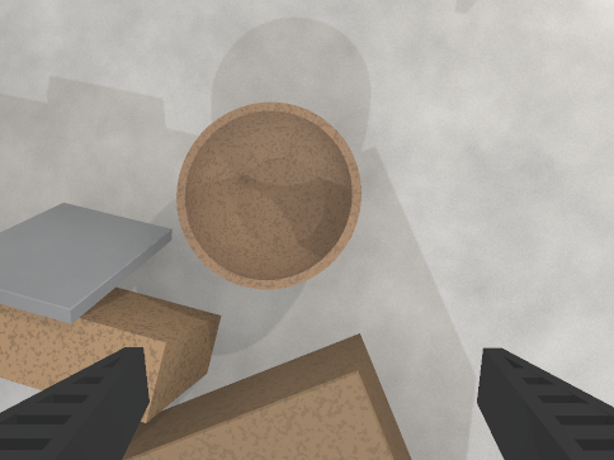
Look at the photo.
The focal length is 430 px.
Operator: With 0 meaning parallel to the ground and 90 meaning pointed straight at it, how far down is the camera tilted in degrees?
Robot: 82
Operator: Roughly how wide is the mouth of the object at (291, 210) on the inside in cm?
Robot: 7.5
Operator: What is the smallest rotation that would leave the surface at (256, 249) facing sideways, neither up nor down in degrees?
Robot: 42
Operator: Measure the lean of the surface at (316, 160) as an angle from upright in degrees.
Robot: 41
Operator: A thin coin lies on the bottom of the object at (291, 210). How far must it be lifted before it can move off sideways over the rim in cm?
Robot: 3.1
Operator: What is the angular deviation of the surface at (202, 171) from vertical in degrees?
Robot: 14
